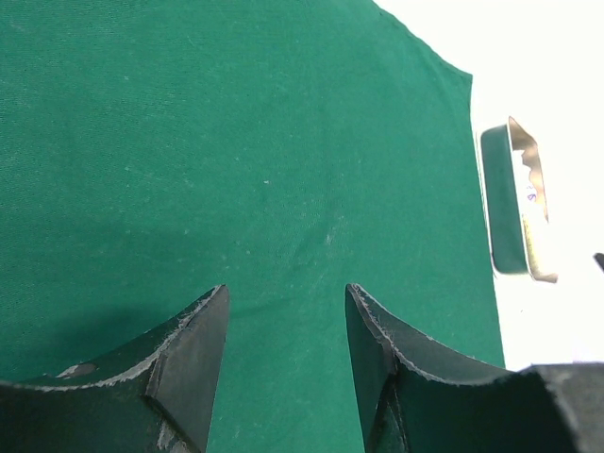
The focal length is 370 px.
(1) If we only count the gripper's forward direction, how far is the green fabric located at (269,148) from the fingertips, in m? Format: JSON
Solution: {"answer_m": 0.120}
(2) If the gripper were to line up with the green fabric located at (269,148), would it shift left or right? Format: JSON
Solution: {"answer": "left"}
